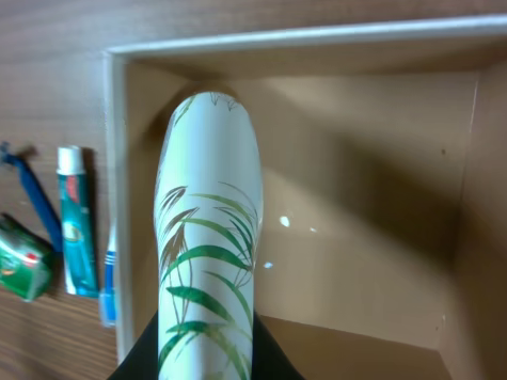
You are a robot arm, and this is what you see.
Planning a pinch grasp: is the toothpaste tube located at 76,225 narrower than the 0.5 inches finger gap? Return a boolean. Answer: False
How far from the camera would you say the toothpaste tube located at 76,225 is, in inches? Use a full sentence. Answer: Seen from the camera, the toothpaste tube located at 76,225 lies at a depth of 12.1 inches.
